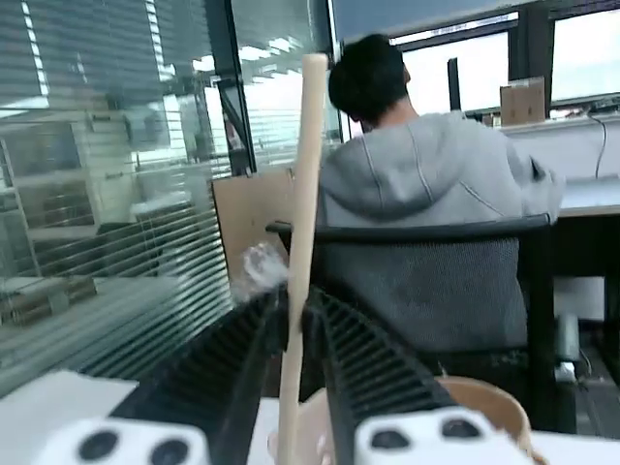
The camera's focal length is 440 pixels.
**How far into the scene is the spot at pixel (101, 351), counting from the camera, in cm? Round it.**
About 93 centimetres.

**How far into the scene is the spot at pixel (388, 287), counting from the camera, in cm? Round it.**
About 81 centimetres.

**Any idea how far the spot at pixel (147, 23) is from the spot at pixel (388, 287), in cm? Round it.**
About 102 centimetres.

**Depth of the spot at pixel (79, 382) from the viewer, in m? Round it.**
About 0.63 metres.

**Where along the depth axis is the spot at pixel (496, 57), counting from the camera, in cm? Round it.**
About 252 centimetres.

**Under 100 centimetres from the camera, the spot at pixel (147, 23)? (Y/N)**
N.

